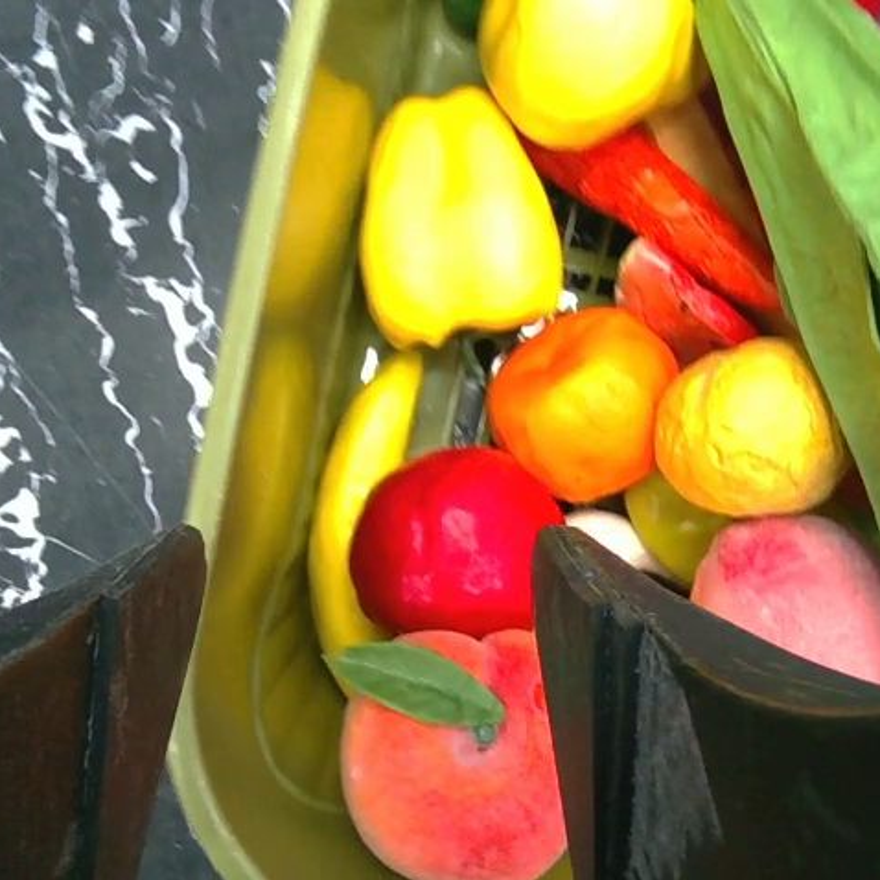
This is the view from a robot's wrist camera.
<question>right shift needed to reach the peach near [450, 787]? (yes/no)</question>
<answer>Yes.</answer>
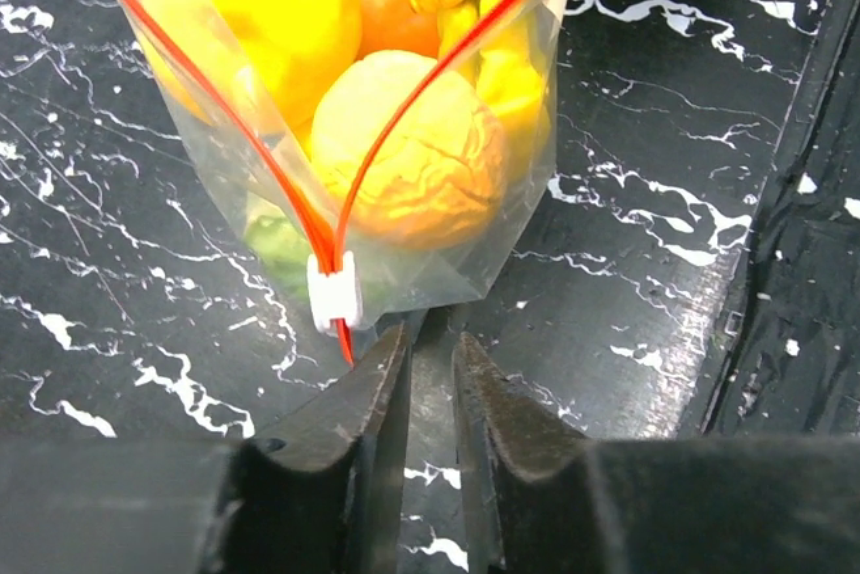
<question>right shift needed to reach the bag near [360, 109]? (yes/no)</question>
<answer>No.</answer>
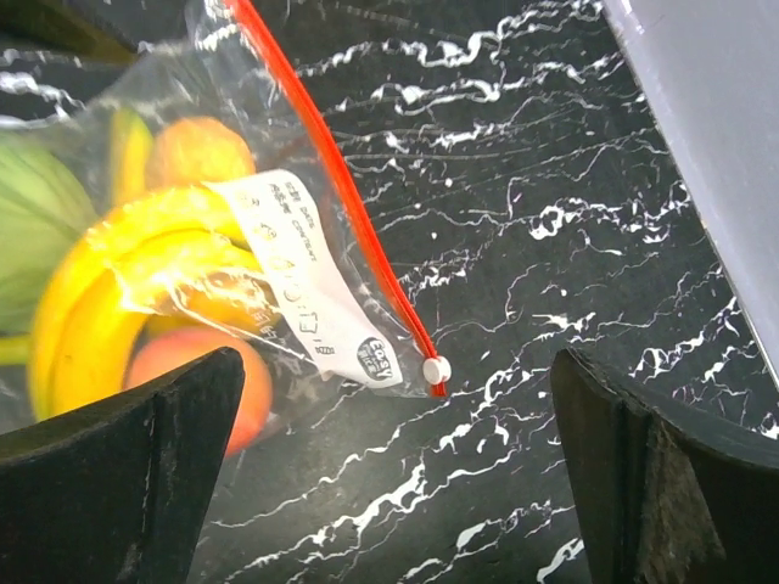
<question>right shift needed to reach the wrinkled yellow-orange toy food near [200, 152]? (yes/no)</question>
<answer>No.</answer>
